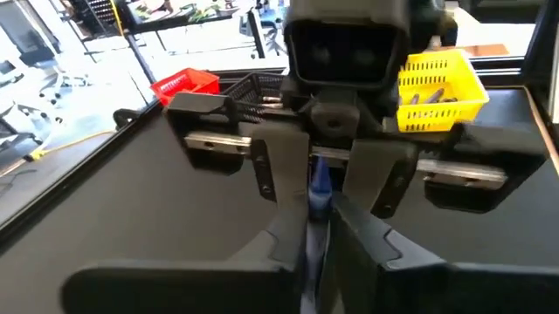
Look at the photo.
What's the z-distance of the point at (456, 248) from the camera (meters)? Somewhere near 0.277 meters.
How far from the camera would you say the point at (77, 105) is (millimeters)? I'd estimate 3499 millimeters.
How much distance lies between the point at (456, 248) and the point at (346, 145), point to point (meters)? It's about 0.223 meters.
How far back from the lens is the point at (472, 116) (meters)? Roughly 0.374 meters from the viewpoint.
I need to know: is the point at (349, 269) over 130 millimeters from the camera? nope
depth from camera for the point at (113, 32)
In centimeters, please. It's roughly 213.2 centimeters from the lens.
